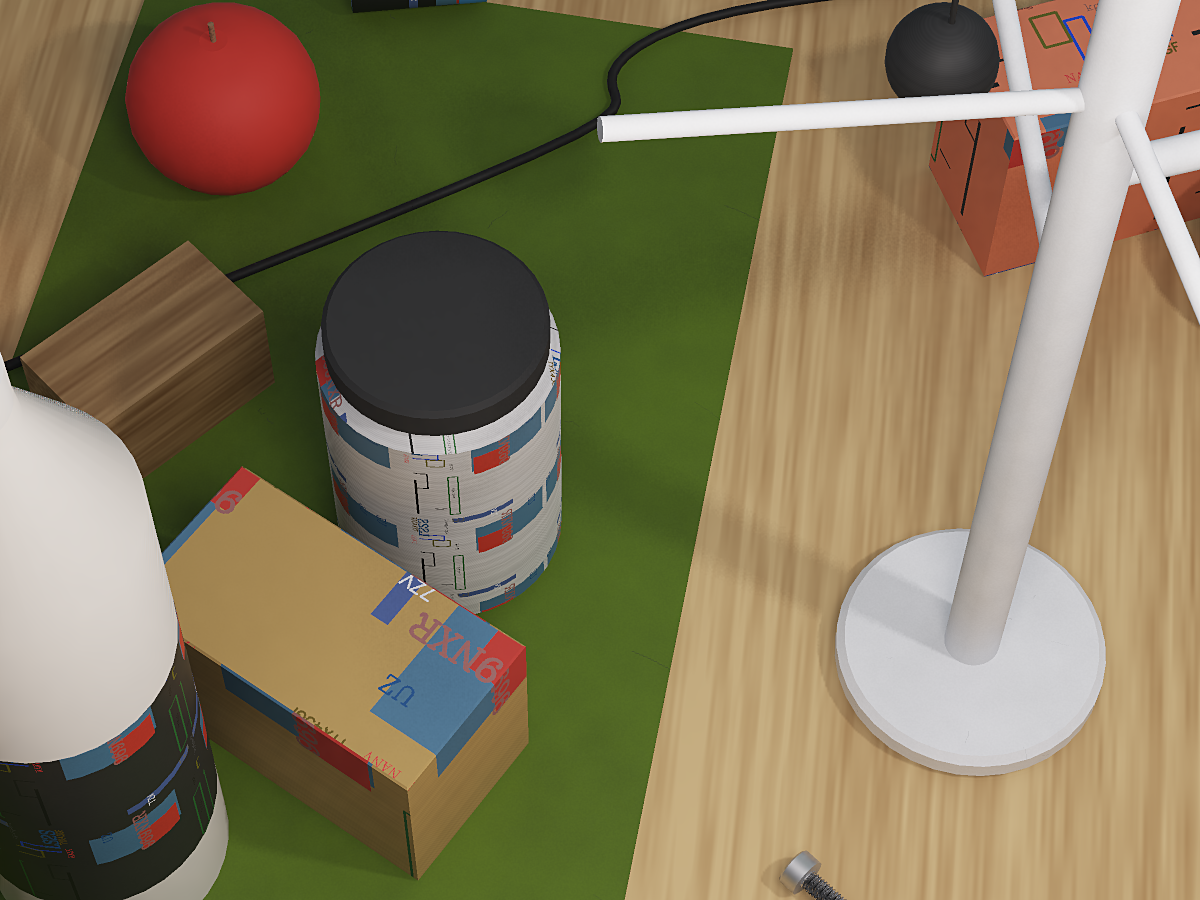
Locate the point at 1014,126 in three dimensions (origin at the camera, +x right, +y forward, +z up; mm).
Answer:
(165, 1084, 128)

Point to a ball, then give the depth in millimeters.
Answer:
(941, 53), 932 millimeters

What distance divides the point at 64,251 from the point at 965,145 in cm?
38.3

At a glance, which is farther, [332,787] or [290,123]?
[290,123]

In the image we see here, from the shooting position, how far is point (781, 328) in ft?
3.755

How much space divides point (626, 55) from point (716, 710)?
1.062 ft

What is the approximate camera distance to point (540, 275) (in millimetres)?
1156

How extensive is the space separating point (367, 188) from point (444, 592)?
0.720 feet

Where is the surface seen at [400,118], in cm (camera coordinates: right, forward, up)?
(-8.8, 120.0, 14.6)

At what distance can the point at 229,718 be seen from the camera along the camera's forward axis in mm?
1005

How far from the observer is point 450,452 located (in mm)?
961

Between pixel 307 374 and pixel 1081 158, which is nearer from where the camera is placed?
pixel 1081 158

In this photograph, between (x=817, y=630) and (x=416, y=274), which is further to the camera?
(x=817, y=630)

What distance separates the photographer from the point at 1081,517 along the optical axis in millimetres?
1097

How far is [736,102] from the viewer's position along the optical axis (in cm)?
120.7

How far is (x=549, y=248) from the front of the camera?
1163 mm

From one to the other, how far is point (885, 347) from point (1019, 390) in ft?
0.827

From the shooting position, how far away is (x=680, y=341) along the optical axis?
113.8 centimetres
